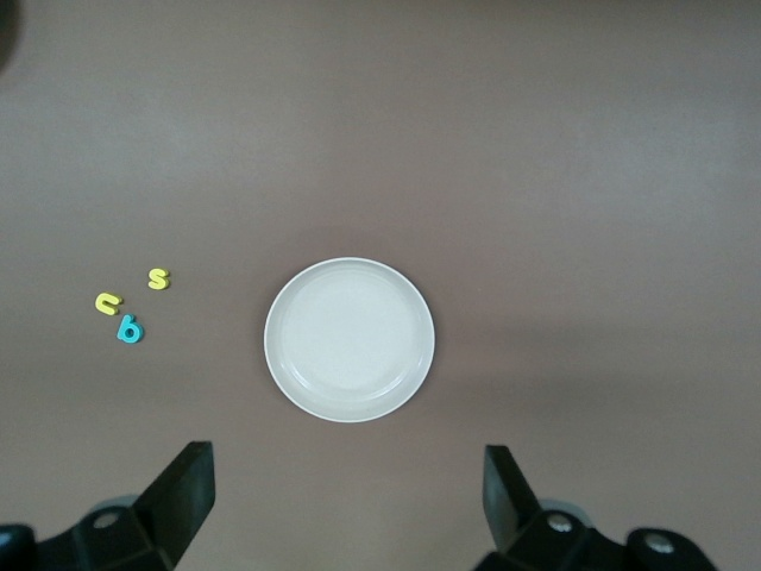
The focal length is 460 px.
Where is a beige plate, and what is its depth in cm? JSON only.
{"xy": [350, 339], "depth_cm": 55.7}
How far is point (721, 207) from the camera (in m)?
0.552
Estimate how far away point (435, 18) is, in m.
0.510
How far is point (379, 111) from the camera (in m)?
0.523
